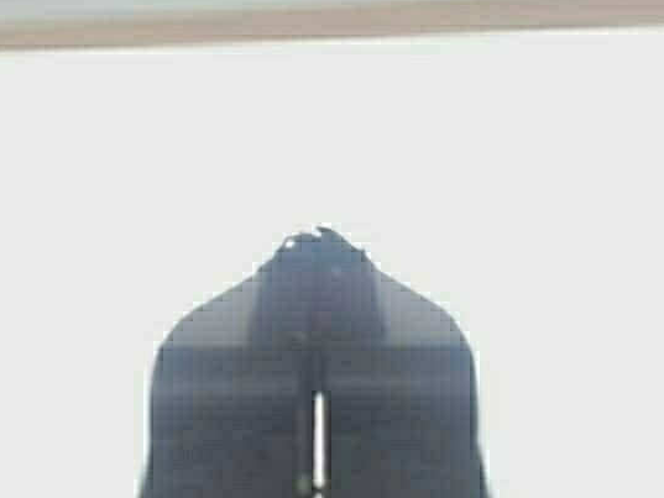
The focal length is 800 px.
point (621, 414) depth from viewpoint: 458 mm
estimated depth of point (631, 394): 469 mm
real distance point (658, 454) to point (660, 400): 35 mm
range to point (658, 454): 437 mm
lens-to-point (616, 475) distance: 440 mm
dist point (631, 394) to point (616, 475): 52 mm
